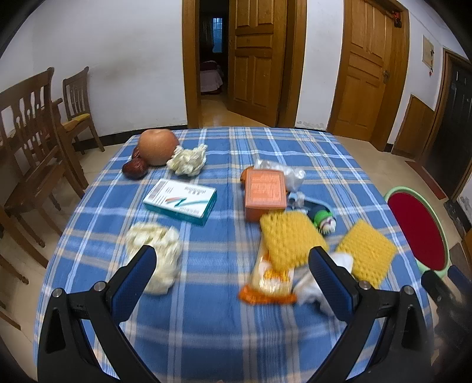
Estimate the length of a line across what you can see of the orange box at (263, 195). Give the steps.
Actual size ~ 4.4 cm
Opposite edges: (245, 195), (286, 195)
Size in the image = 286 - 245 = 41 px
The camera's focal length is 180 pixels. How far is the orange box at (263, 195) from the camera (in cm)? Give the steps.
Depth = focal length * actual size / size in the image = 180 * 4.4 / 41 = 19.3 cm
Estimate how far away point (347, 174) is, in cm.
29.8
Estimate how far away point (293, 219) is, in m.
0.18
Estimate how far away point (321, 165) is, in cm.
31.5
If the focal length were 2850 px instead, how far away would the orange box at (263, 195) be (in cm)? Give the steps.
Depth = focal length * actual size / size in the image = 2850 * 4.4 / 41 = 305.9 cm
